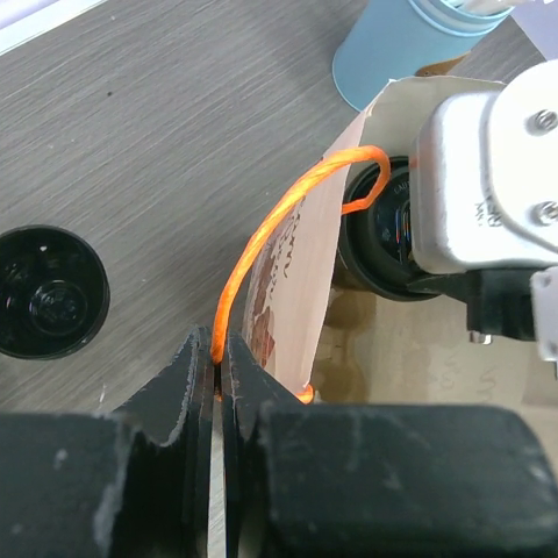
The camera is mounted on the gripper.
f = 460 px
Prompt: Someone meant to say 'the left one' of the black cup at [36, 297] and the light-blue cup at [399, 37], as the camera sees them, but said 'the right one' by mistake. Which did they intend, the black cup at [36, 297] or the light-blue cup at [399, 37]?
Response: the black cup

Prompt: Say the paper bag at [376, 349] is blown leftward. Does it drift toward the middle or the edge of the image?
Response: the middle

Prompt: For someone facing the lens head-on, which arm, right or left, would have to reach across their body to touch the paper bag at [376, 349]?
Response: right

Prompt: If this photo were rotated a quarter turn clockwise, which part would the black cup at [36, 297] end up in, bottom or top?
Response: top

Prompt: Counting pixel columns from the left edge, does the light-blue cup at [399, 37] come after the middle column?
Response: yes

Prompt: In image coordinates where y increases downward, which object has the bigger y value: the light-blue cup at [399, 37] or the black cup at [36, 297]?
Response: the black cup

